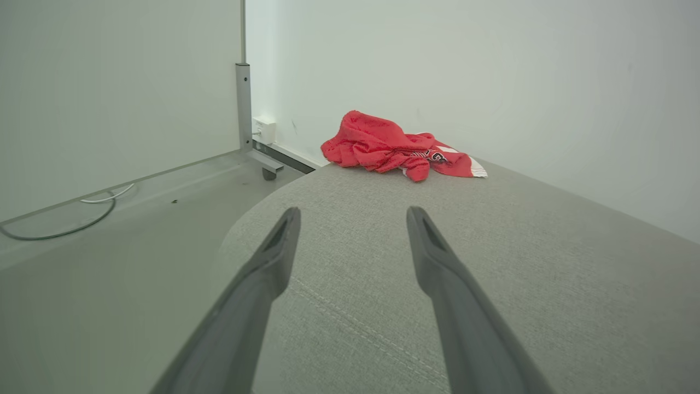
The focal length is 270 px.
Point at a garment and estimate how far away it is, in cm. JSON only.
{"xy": [370, 144], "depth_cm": 40.7}
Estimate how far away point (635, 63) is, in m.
0.495
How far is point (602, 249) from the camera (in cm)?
31.5
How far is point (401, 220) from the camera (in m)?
0.324
